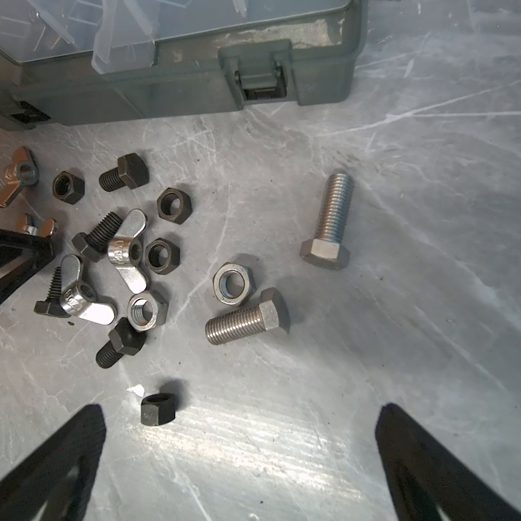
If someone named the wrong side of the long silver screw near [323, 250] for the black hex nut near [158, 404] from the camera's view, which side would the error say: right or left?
Right.

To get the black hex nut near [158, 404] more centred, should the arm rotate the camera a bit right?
No.

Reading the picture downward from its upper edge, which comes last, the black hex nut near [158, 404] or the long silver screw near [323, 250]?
The black hex nut.

